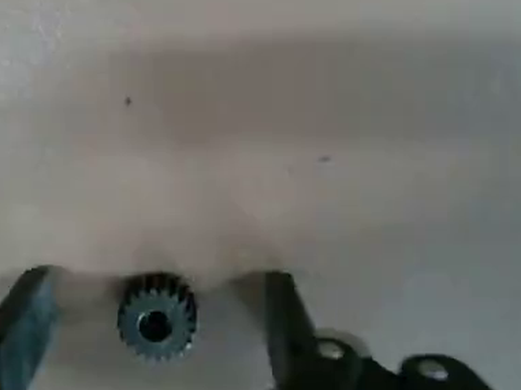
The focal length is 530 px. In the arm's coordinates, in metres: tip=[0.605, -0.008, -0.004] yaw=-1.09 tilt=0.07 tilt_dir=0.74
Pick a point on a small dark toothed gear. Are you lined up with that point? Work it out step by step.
Small dark toothed gear: at (159, 304)
Spot straight below the gripper: (158, 291)
Error right in the picture ≈ 0.001 m
Error up in the picture ≈ 0.000 m
Picture right, in the arm's axes = (cos(yaw), sin(yaw)) = (cos(-1.09), sin(-1.09)) = (0.462, -0.887)
Picture up, in the arm's axes = (-sin(yaw), cos(yaw)) = (0.887, 0.462)
Move = error right * picture right + error up * picture up = 0.001 * (0.462, -0.887) + 0.000 * (0.887, 0.462) = (0.000, -0.001) m
Target = tip + move = (0.605, -0.008) + (0.000, -0.001) = (0.605, -0.009) m
Length of the move = sqrt(0.000^2 + (-0.001)^2) = 0.001 m
Lined up (within 0.02 m)? 0.001 < 0.02, so yes
